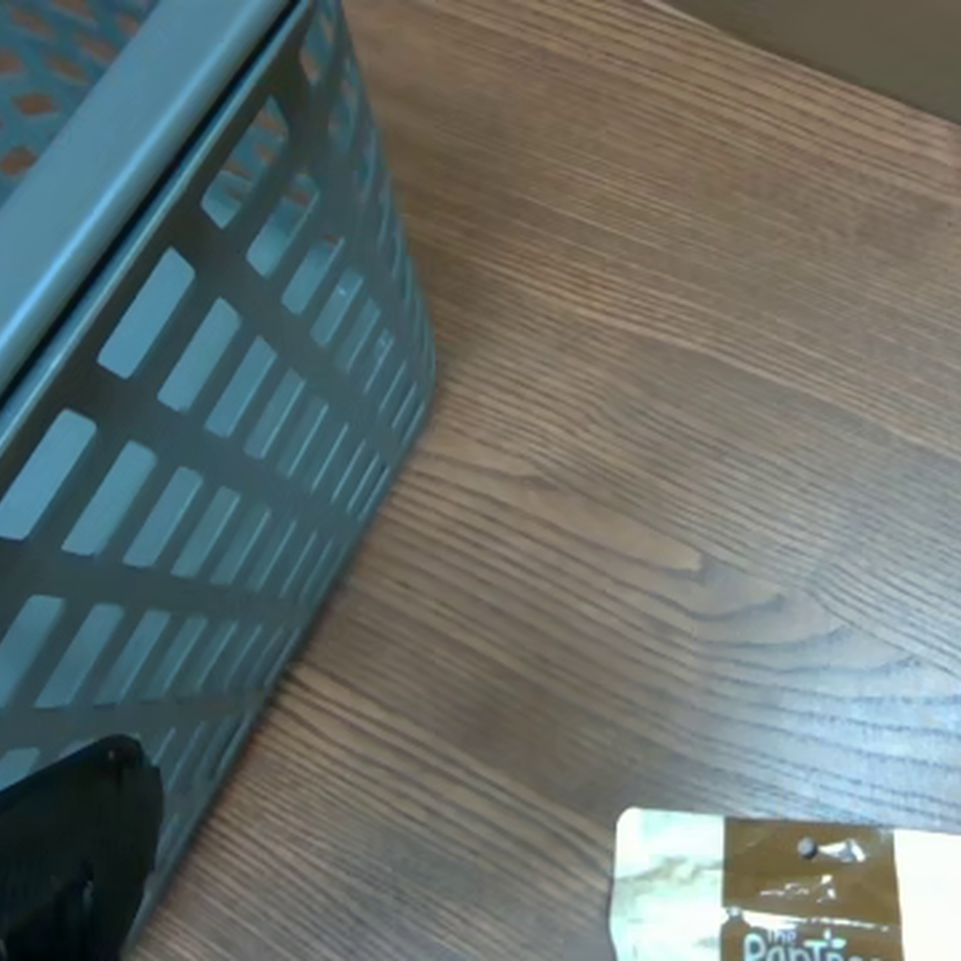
### To grab the basket at x=76, y=401, do I steer left or right?
left

### I need the approach-axis distance from the fingertips to the basket at x=76, y=401.
roughly 6.9 cm

### Give the vertical distance between the gripper's pointing direction and the basket at x=76, y=401 in the hand-mounted camera view.
1.9 cm up

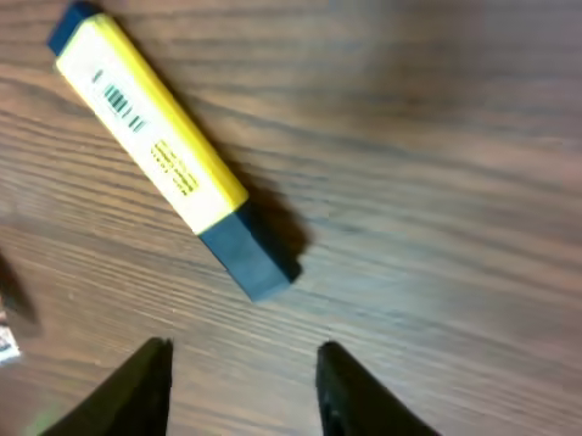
### To grab the highlighter, do I steer left or right?
left

### I need the approach-axis distance from the fingertips to the highlighter.
roughly 5.8 cm

### Give the vertical distance between the gripper's pointing direction and the highlighter in the hand-mounted camera view.
3.8 cm up

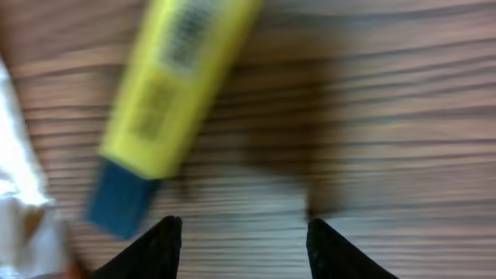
### To grab the blue cap, do I steer left or right?
left

### Give the vertical distance between the gripper's pointing direction and the blue cap in the hand-mounted camera view.
1.1 cm up

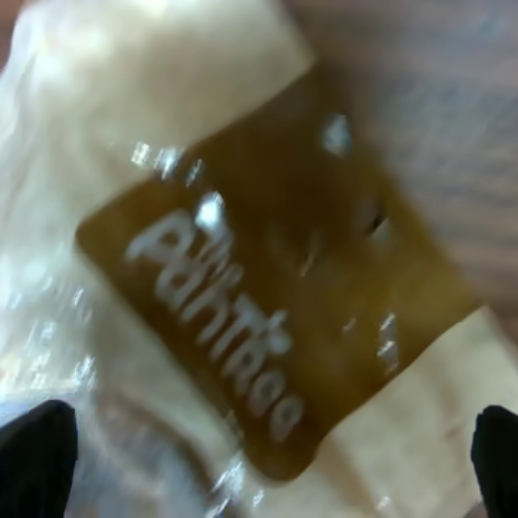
### Give the vertical distance between the gripper's pointing direction and the bag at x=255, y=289 in the hand-mounted camera view.
1.7 cm up

